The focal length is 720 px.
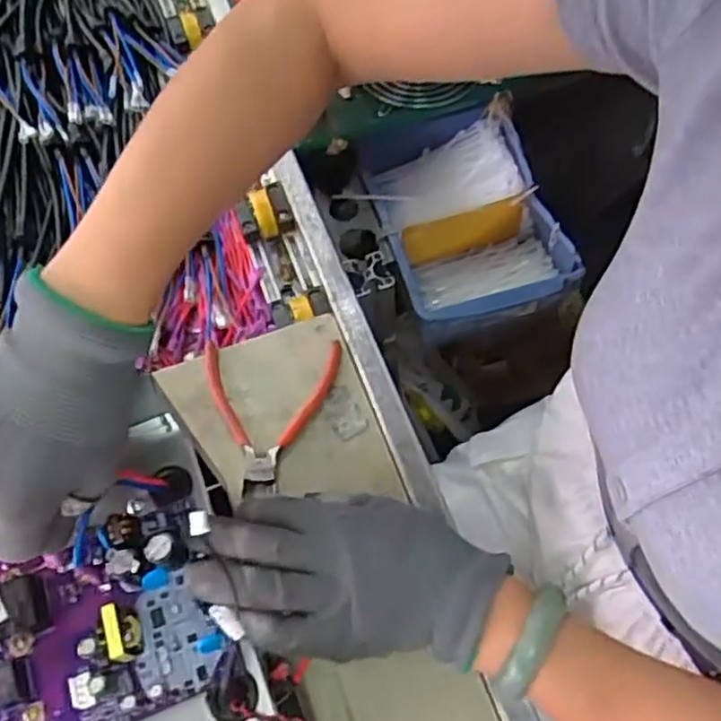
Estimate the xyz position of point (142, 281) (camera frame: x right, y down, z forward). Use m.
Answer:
(-0.105, -0.038, 0.344)

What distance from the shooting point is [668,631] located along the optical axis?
0.477m

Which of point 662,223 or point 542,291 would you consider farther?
point 542,291

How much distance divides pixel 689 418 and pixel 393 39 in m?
0.218

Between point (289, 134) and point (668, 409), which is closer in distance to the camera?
point (668, 409)

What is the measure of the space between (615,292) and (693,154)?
6.8 cm

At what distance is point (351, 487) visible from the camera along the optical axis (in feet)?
1.816

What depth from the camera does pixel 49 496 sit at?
0.327 metres

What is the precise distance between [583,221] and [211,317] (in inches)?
25.22

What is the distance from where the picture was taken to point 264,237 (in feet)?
2.387

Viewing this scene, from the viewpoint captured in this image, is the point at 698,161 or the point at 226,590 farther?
the point at 226,590

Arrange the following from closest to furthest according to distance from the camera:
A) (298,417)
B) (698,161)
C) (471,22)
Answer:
(698,161), (471,22), (298,417)

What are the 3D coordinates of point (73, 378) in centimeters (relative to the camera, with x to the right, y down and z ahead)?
(-12.8, 0.8, 32.0)

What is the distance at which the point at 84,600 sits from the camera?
15.03 inches

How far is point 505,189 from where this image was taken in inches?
28.76

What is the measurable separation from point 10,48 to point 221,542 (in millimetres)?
756

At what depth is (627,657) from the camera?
389mm

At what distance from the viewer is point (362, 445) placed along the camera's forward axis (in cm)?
56.8

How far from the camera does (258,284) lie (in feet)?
2.280

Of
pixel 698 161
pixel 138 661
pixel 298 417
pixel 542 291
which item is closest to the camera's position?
pixel 698 161

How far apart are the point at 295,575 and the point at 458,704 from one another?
0.177m

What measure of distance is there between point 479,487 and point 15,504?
0.422m

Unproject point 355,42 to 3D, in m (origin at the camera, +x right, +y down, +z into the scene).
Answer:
(-0.002, -0.153, 0.345)
